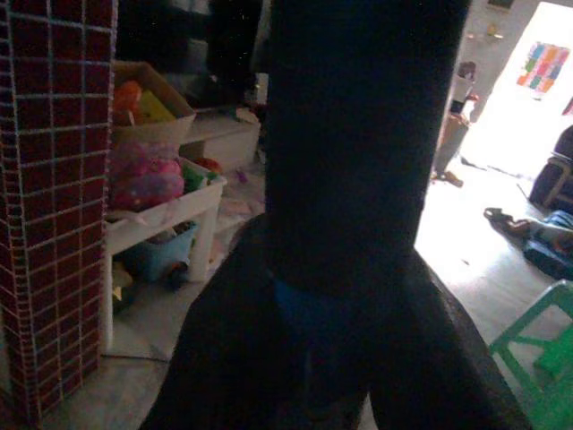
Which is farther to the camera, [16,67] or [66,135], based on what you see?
[66,135]

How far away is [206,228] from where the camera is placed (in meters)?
1.217

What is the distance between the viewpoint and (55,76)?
21.01 inches

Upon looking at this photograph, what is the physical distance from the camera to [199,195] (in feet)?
3.538

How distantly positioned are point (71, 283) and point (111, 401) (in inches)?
13.90

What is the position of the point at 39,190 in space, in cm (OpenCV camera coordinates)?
(-39.0, -3.1, 58.0)

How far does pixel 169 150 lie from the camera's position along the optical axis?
3.174 feet

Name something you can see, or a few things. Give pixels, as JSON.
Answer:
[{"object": "blue handle", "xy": [304, 310]}]

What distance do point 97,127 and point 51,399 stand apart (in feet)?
2.024

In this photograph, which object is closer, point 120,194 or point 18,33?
point 18,33

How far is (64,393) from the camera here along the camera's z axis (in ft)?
2.740

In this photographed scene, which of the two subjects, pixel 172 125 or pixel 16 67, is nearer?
pixel 16 67

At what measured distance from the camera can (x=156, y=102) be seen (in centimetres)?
113.7

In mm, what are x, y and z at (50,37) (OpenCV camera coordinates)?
(-324, -240, 507)

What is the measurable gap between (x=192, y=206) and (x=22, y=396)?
57.0cm

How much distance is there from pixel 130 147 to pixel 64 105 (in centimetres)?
32.9

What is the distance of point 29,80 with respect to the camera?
1.650ft

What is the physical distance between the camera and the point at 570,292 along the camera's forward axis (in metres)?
1.097
